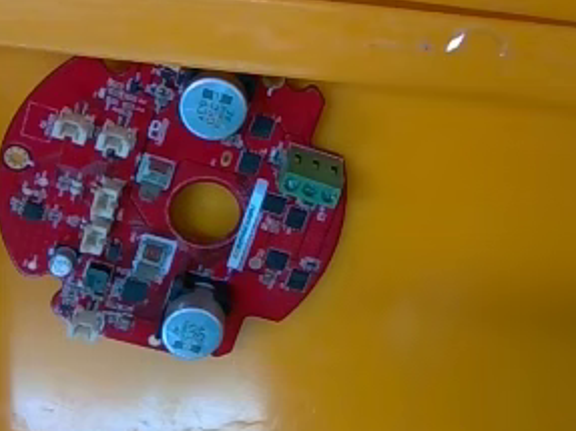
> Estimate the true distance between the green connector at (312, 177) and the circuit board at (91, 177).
5.9 centimeters
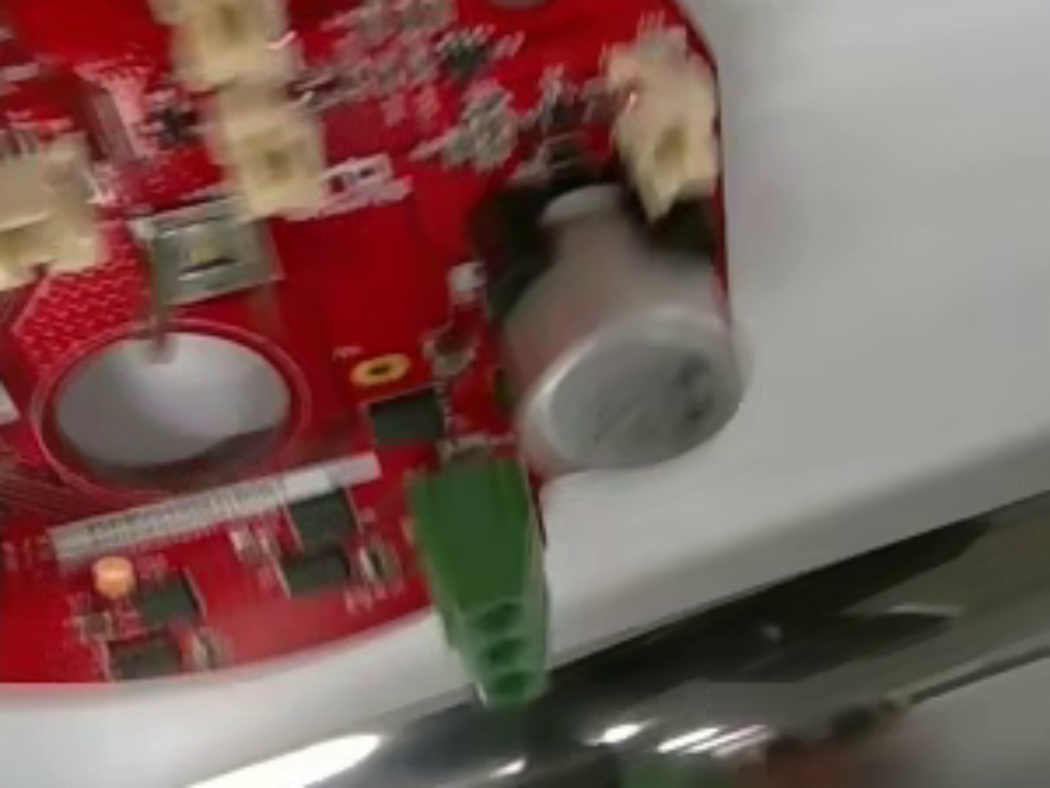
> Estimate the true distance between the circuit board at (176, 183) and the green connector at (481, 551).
4.1 centimeters
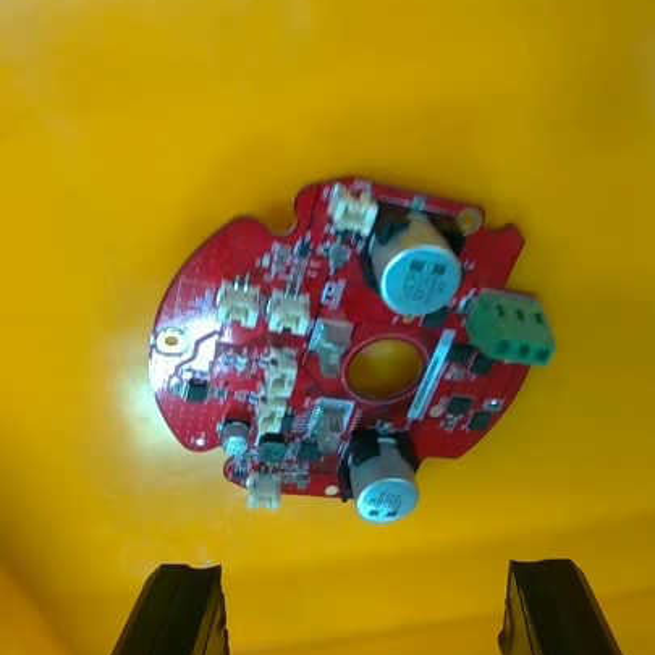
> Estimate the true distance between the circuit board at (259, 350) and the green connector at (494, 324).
5.2 centimeters
